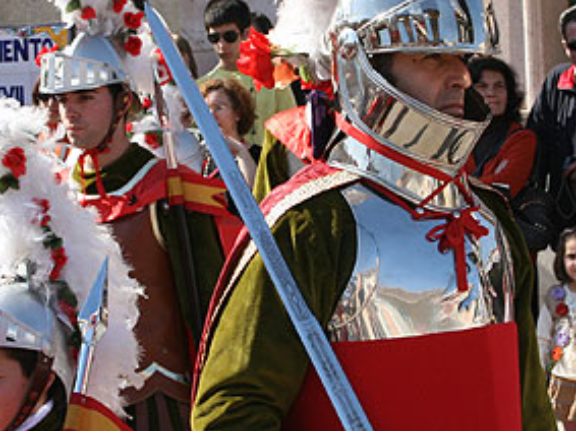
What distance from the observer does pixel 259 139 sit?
25.9 feet

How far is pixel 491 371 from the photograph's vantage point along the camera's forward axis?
3.25 m

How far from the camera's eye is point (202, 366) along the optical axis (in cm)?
315

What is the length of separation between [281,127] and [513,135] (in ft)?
9.87

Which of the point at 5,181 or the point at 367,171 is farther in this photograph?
the point at 5,181

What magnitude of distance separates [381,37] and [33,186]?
1635 millimetres

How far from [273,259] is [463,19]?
23.3 inches

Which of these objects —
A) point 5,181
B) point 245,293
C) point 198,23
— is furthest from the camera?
point 198,23

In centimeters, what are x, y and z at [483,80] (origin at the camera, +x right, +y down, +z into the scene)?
(79, -55, 752)

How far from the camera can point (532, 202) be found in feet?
23.7

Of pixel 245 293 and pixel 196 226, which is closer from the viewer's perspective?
pixel 245 293

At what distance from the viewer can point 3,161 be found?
4.73 meters

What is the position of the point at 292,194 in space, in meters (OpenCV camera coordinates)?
(0.01, -0.04, 3.25)

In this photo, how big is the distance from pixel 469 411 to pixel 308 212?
439mm

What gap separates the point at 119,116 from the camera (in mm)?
5663

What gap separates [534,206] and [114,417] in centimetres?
339

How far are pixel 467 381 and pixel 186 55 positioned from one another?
5.15 metres

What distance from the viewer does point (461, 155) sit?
129 inches

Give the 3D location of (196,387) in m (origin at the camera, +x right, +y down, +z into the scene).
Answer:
(-0.16, 0.29, 3.19)

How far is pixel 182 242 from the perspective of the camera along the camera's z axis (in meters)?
5.44

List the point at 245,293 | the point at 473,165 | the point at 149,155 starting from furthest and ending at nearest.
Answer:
the point at 473,165
the point at 149,155
the point at 245,293

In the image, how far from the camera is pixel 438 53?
3.30 m

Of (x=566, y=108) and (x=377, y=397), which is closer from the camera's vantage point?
(x=377, y=397)
